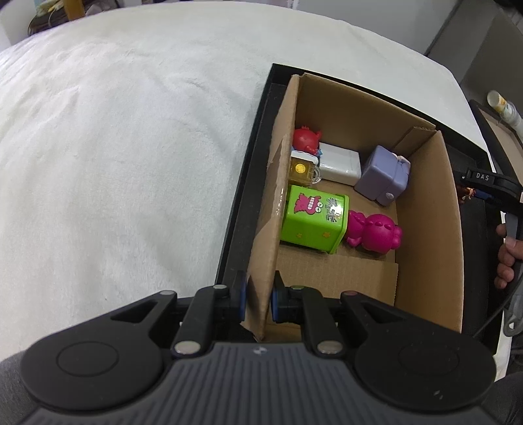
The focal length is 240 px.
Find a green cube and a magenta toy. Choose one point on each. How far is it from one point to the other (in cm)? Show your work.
Green cube: pixel (314, 220), depth ≈ 16.3 cm
Magenta toy: pixel (376, 232), depth ≈ 17.8 cm
Difference in the image plane ≈ 5.6 cm
Depth difference = 17.8 − 16.3 = 1.5 cm
Distance = √(difference in the image plane² + depth difference²) = √(5.6² + 1.5²) = 5.8 cm
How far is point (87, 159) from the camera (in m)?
0.21
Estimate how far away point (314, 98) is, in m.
0.17
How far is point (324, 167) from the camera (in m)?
0.21
